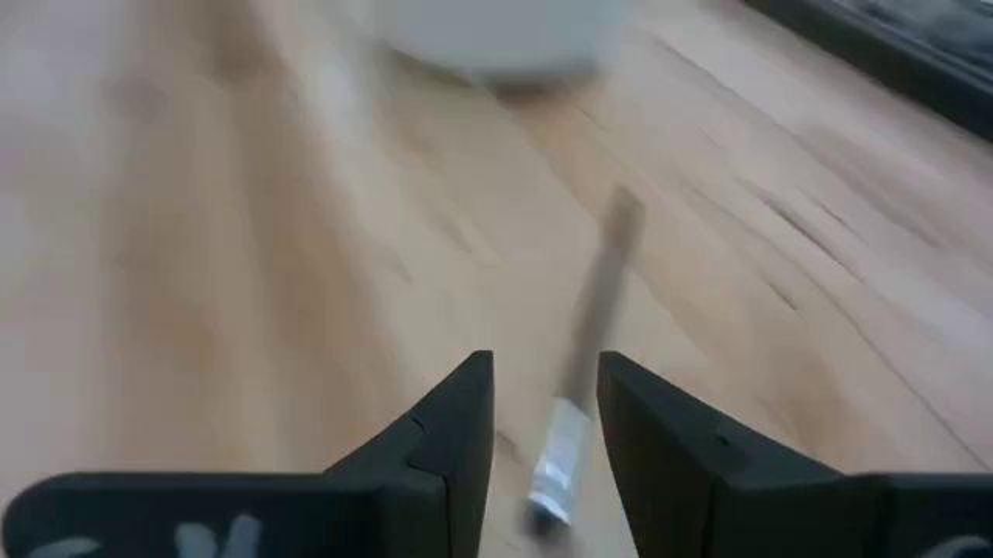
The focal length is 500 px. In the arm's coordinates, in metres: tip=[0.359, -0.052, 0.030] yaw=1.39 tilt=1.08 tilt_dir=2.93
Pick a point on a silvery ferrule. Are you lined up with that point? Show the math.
Silvery ferrule: at (560, 450)
Going straight down, the gripper lands at: (525, 448)
Offset right in the image ≈ 0.010 m
Offset up in the image ≈ 0.000 m
Image right, in the arm's axes = (cos(yaw), sin(yaw)) = (cos(1.39), sin(1.39)) = (0.180, 0.984)
Image up, in the arm's axes = (-sin(yaw), cos(yaw)) = (-0.984, 0.180)
Move = offset right * image right + offset up * image up = 0.010 * (0.180, 0.984) + 0.000 * (-0.984, 0.180) = (0.002, 0.010) m
Target = tip + move = (0.359, -0.052) + (0.002, 0.010) = (0.361, -0.042) m
Distance to move = sqrt(0.002^2 + 0.010^2) = 0.010 m
Lined up (within 0.02 m)? 0.010 < 0.02, so yes
